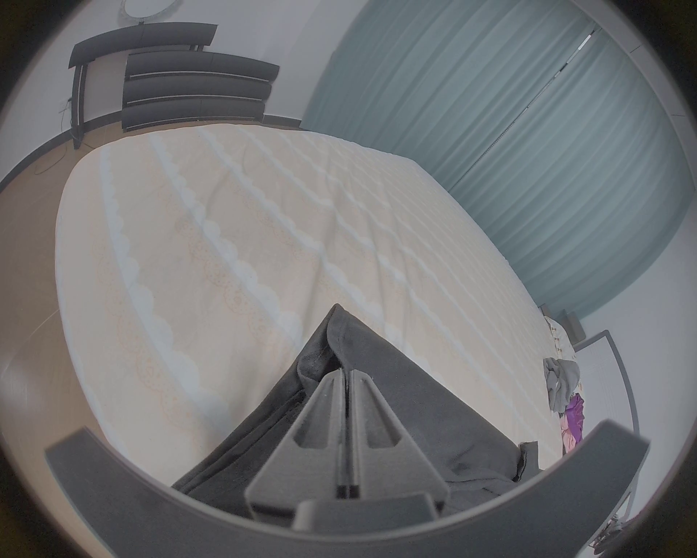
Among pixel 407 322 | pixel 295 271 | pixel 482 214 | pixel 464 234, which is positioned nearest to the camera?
pixel 295 271

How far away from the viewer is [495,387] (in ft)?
0.77

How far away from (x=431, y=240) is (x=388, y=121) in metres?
1.61

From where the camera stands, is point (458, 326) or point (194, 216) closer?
point (194, 216)

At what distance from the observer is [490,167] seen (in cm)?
105.1

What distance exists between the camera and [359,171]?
405 millimetres

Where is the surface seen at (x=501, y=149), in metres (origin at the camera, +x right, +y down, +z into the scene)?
(1.105, -0.942, 0.946)

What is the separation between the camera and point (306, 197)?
0.25 m

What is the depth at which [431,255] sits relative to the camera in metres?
0.34

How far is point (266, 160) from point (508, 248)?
170.6cm

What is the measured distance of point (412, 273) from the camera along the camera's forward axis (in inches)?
10.64

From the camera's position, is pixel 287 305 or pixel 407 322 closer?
pixel 287 305

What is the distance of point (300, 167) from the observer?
28.4 cm

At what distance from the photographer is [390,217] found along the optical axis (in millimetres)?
340

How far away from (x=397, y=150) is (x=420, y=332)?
67.11 inches

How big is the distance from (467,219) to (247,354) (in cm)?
109.2

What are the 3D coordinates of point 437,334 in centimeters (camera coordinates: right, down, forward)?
(11.6, 7.1, 22.6)

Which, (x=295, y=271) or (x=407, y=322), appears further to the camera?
(x=407, y=322)

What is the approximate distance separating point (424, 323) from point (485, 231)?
150.5 centimetres

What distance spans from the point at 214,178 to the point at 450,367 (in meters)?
0.37

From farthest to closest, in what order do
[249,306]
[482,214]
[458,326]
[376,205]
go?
[482,214], [376,205], [458,326], [249,306]

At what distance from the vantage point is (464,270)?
399 millimetres

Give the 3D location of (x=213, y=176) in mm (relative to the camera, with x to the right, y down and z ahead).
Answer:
(-162, -123, 177)
